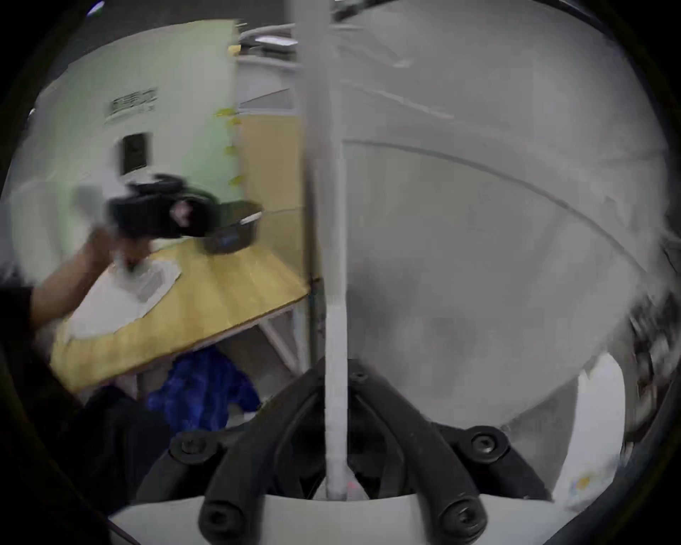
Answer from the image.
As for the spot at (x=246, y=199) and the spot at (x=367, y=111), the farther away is the spot at (x=246, y=199).
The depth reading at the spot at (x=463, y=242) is 50.6 centimetres.
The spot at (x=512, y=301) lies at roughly 42.1 centimetres from the camera.
